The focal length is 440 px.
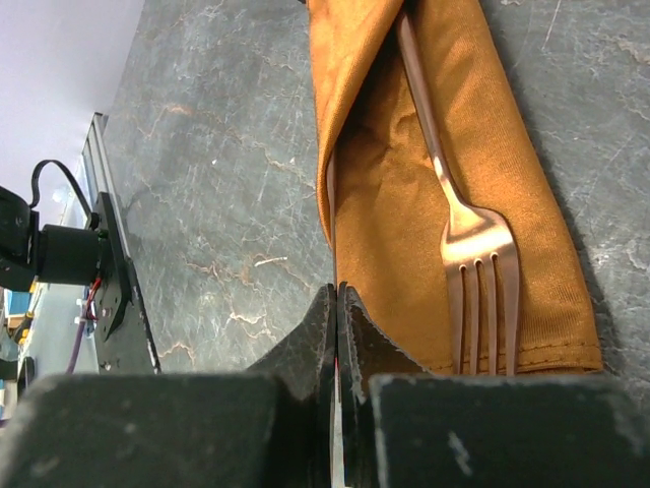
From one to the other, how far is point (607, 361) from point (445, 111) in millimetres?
95

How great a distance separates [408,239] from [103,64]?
0.67m

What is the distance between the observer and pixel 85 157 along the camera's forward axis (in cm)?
70.5

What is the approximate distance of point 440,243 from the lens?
0.500ft

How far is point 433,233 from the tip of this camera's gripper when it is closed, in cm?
4.1

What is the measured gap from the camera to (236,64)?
332 mm

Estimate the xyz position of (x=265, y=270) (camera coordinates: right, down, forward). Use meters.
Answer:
(-0.034, 0.016, 0.258)

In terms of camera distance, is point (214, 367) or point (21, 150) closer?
point (214, 367)

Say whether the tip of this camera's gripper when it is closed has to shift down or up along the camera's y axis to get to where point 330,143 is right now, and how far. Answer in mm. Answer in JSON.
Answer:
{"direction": "up", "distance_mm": 58}

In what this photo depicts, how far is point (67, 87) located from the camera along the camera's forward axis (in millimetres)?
663

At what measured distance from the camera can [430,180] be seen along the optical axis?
0.525 feet

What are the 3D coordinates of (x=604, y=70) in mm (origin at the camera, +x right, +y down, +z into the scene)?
(85, -53, 129)

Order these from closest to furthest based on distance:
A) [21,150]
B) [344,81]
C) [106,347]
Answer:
1. [344,81]
2. [106,347]
3. [21,150]

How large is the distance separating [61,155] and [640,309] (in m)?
0.81

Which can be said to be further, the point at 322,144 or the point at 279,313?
the point at 279,313

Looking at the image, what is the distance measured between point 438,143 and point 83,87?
686mm

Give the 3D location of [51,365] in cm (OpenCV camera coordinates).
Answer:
(-41.0, 18.2, 67.1)

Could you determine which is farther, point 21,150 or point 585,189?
point 21,150

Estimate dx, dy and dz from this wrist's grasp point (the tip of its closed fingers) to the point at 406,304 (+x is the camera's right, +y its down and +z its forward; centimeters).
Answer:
(2.5, 0.4, 0.7)

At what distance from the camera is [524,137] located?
13.9 centimetres

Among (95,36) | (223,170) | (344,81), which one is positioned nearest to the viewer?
(344,81)

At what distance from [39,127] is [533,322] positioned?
0.77m

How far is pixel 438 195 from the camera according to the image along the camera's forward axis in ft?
0.51

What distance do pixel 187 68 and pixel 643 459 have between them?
44.6cm

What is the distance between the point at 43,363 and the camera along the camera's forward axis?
0.72 m

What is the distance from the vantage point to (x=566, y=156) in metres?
0.13

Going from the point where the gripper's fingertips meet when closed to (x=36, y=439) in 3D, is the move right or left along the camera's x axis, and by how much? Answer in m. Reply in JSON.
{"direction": "left", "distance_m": 0.026}
